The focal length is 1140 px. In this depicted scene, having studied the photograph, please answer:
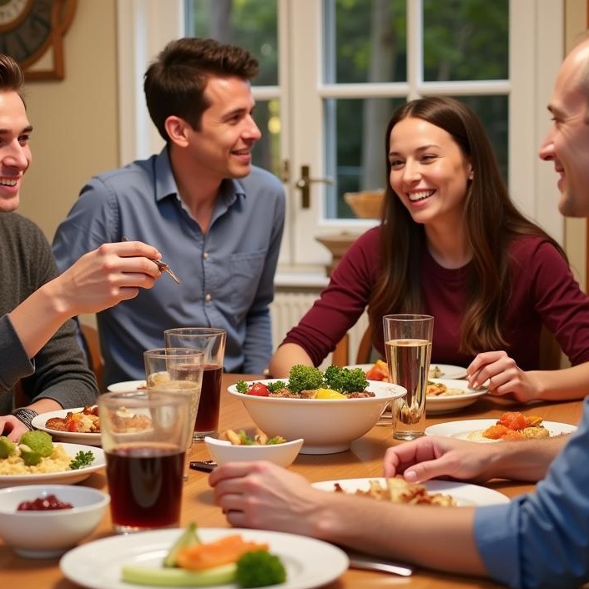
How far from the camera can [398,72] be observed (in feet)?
13.6

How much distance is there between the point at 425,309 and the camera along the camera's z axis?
2609 mm

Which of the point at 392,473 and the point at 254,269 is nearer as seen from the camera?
the point at 392,473

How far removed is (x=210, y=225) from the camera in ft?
9.92

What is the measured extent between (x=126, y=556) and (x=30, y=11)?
351 cm

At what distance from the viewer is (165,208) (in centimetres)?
301

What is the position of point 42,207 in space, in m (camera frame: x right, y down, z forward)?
(-0.98, -0.34, 4.41)

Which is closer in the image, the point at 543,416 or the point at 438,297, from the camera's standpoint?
the point at 543,416

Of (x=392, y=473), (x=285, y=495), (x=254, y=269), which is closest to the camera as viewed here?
(x=285, y=495)

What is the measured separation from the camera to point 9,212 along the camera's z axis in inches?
88.4

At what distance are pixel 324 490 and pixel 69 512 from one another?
11.1 inches

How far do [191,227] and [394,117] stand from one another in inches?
24.6

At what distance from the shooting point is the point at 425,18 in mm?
4114

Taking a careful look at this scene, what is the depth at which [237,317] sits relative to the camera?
10.0ft

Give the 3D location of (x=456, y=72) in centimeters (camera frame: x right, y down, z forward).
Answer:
(58, -79, 409)

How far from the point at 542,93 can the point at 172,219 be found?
1.52 m

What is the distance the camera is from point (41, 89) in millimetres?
4356

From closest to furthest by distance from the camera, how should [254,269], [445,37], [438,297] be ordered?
[438,297]
[254,269]
[445,37]

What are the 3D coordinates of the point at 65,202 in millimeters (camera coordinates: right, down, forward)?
(-883, -355, 4373)

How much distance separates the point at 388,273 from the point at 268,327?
0.64 metres

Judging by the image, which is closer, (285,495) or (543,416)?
(285,495)

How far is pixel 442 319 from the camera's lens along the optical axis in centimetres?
256

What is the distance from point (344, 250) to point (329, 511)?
2739 mm
